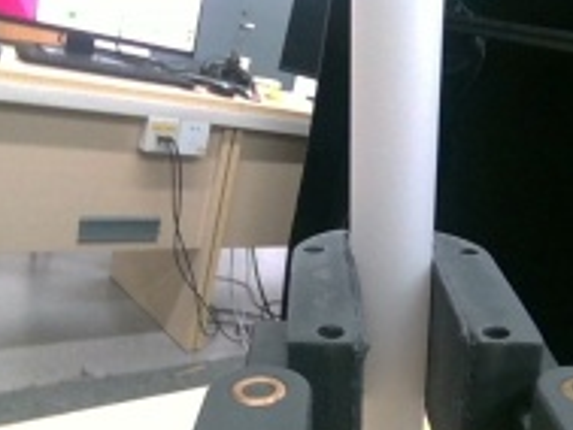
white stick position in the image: x=395, y=192
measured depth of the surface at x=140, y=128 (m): 1.64
